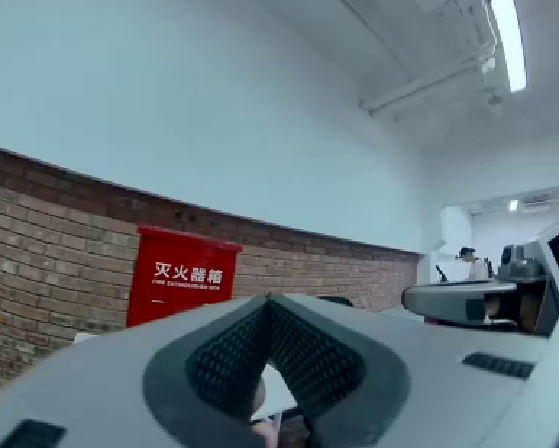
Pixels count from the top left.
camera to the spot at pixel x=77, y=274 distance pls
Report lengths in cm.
75.2cm
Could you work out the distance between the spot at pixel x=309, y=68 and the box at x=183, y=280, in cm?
176.7cm
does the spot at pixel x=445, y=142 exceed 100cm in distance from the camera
yes
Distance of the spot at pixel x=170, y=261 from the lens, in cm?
64.4cm
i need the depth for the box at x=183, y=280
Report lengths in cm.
66.8cm
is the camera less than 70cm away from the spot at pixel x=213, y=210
no
